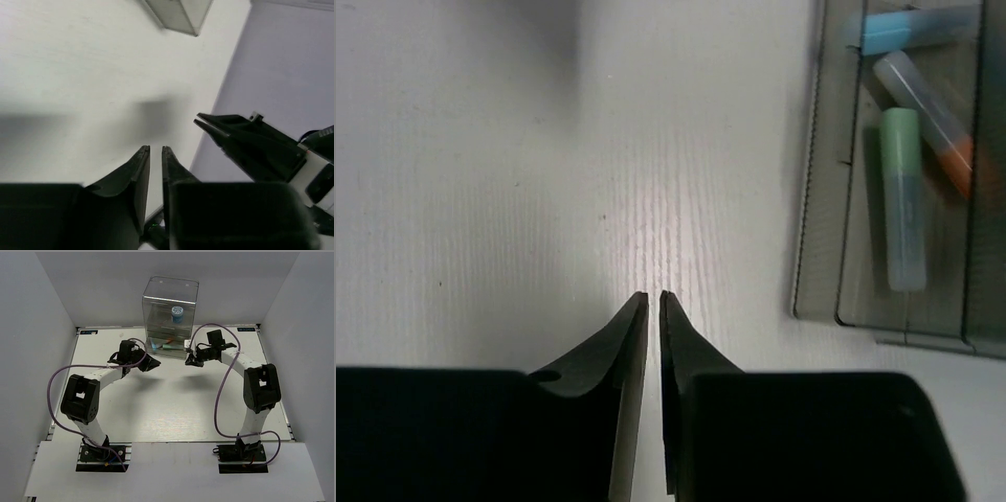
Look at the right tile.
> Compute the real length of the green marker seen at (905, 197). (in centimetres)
11.7
